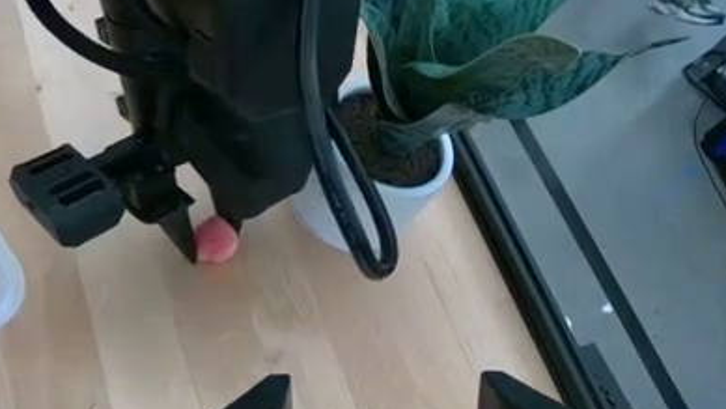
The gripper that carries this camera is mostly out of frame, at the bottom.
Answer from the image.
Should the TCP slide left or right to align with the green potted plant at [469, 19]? For the green potted plant at [469, 19], it's right.
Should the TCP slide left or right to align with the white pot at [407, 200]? For the white pot at [407, 200], it's right.
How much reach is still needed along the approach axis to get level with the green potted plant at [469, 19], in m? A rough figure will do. Estimated 0.26 metres.
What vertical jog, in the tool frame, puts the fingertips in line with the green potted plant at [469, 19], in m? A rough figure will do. You'd move 0.08 metres up.
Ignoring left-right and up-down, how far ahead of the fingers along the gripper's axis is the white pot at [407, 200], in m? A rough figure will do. 0.28 metres more.
